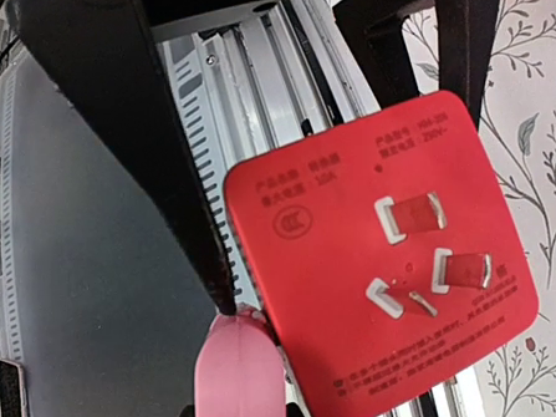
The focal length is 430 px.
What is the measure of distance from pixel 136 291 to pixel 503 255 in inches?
13.31

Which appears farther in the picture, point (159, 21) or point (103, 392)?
point (103, 392)

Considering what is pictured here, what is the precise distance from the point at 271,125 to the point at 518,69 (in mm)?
188

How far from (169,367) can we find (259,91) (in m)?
0.244

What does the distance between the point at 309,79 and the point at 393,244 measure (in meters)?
0.256

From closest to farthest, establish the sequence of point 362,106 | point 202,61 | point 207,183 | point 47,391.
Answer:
point 362,106 < point 207,183 < point 202,61 < point 47,391

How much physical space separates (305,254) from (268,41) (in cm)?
30.2

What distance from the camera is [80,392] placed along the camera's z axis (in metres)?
0.387

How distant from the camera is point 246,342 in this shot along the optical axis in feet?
0.252

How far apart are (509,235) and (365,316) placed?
4.0 cm

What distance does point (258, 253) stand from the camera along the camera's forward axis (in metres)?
0.082

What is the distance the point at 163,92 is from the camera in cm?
6.9

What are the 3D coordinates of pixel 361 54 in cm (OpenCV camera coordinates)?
(2.8, -5.0, 13.0)

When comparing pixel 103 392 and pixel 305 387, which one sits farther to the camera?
pixel 103 392

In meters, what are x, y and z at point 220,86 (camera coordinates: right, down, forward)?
(-0.049, -0.107, 0.359)

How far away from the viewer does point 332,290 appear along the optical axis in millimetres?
82

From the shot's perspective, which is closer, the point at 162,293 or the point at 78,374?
the point at 162,293

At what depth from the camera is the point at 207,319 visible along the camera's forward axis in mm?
324

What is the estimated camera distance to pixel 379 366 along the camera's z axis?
0.080 metres

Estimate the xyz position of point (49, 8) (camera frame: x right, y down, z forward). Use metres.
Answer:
(-0.036, -0.033, 0.056)

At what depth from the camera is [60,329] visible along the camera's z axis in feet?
1.377

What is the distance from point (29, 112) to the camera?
0.548m

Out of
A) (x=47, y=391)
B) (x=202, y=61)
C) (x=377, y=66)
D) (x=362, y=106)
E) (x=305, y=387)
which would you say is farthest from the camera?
(x=47, y=391)
